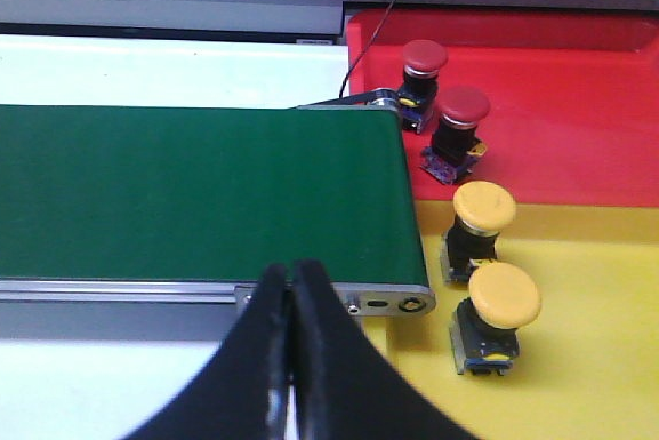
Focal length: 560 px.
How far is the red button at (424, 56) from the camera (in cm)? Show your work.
Physical size ≈ 3.4 cm
Edges: (403, 56), (447, 56)
Apparent size = 447 − 403 = 44 px
Depth = focal length × physical size / apparent size = 560 × 3.4 / 44 = 43.3 cm
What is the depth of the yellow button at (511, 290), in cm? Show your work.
Physical size ≈ 3.6 cm
Edges: (476, 308), (533, 280)
Apparent size = √((533 − 476)² + (308 − 280)²) = 64 px
Depth = focal length × physical size / apparent size = 560 × 3.6 / 64 = 31.5 cm
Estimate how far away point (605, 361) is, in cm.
35.6
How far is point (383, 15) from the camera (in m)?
0.57
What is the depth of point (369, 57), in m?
0.58
